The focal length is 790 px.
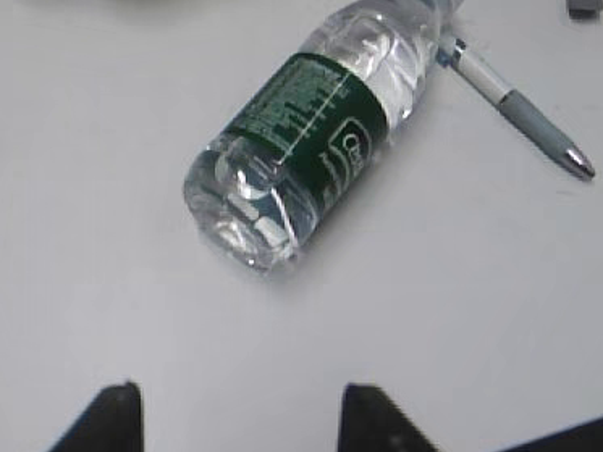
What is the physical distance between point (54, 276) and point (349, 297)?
0.441 ft

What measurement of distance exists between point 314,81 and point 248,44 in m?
0.091

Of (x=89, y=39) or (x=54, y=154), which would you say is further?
(x=89, y=39)

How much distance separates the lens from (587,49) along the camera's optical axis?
422 millimetres

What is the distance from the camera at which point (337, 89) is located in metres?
0.339

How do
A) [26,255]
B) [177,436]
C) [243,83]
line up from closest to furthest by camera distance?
[177,436] → [26,255] → [243,83]

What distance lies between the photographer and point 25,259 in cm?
35.8

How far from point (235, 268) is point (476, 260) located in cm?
10.8

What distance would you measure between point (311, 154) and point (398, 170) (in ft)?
0.236

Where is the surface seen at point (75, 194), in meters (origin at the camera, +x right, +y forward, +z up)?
(-0.109, 0.374, 0.015)

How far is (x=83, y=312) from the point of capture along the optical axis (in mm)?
347

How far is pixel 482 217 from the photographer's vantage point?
1.235 feet

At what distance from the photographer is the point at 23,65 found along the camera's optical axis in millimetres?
408

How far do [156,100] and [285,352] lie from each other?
14.7 cm

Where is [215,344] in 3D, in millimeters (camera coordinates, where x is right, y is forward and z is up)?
(-37, 343, -52)

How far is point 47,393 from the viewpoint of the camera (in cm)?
33.0

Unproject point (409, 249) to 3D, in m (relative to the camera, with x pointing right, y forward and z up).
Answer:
(0.049, 0.367, -0.011)

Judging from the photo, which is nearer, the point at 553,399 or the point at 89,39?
the point at 553,399

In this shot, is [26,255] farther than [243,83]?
No

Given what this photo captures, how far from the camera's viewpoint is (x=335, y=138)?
335mm

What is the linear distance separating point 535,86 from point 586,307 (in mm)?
117

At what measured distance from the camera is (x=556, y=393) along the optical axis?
34.1 cm

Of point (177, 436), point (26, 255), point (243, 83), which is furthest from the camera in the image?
point (243, 83)
